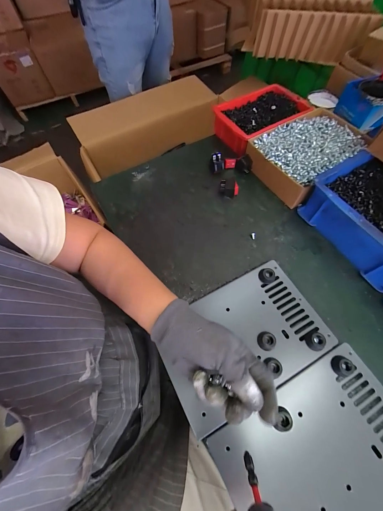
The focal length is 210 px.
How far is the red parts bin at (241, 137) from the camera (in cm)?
50.2
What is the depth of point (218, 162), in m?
0.449
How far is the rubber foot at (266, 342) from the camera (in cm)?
29.7
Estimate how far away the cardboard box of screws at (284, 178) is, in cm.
44.7
